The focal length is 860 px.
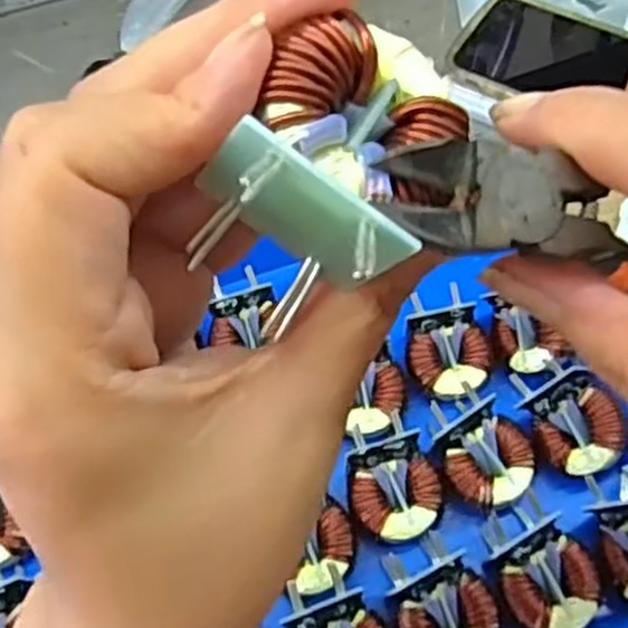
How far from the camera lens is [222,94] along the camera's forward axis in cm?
13.2

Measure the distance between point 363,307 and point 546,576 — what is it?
0.792 ft

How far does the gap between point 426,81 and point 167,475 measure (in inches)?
3.29

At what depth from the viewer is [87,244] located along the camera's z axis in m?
0.129

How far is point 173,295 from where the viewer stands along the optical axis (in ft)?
0.560

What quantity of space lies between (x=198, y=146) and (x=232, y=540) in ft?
0.244

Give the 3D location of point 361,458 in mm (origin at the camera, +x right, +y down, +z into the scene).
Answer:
(21, 61, 388)

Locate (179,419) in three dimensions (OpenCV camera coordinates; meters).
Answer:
(-0.023, 0.017, 0.151)

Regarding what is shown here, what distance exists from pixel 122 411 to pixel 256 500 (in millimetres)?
37

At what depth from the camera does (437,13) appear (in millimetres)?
570

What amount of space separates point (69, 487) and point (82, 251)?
0.041 m

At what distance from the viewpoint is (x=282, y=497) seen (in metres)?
0.168

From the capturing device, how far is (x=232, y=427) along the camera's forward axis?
159mm

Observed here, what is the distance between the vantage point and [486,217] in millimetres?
139

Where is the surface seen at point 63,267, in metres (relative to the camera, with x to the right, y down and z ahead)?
(-0.037, -0.007, 0.127)

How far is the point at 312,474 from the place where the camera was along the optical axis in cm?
17.1

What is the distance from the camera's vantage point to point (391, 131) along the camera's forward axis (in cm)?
14.9
